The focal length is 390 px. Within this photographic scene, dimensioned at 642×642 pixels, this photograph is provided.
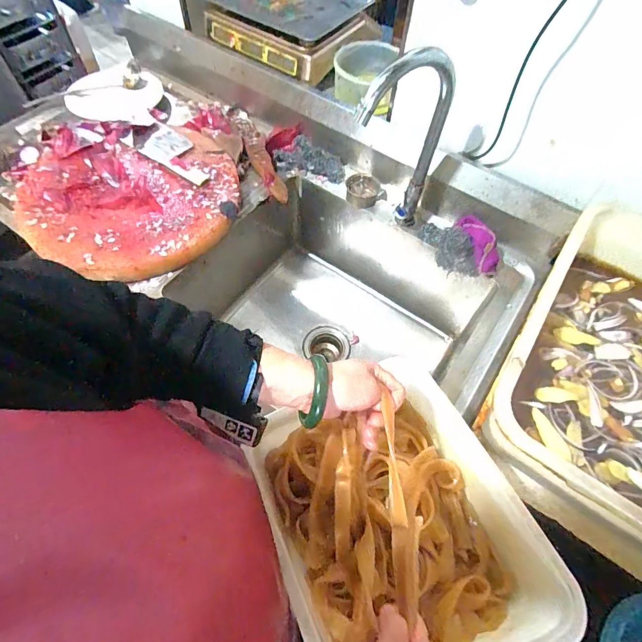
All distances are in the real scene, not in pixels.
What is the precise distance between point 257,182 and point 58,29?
4.472 feet

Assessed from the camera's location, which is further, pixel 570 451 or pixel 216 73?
pixel 216 73

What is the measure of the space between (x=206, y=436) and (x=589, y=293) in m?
0.617

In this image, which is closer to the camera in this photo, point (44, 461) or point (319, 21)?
point (44, 461)

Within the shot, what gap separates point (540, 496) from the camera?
0.514 m

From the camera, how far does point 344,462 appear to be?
0.424 meters

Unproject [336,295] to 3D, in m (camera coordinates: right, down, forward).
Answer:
(0.044, -0.073, 1.092)

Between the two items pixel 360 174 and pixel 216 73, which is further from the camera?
pixel 216 73

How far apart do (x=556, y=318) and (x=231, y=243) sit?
0.641 m

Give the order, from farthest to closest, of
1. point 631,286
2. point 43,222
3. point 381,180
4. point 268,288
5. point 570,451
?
point 268,288
point 381,180
point 43,222
point 631,286
point 570,451

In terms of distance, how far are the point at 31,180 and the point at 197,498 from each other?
0.795m

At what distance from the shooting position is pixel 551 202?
69.9cm

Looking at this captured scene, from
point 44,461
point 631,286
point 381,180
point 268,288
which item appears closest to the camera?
point 44,461

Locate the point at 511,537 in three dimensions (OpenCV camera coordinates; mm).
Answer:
(211, 240, 433)

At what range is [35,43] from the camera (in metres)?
1.389

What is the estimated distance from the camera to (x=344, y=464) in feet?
1.387

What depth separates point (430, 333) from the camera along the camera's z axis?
0.972 metres

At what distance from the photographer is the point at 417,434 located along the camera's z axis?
1.730ft

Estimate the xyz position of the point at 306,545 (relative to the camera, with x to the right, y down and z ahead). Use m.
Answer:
(-0.017, 0.263, 0.458)

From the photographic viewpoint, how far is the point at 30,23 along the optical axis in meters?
1.372

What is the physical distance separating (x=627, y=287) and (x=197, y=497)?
2.338ft

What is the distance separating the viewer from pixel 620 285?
25.24 inches

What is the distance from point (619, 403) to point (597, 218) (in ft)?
0.930
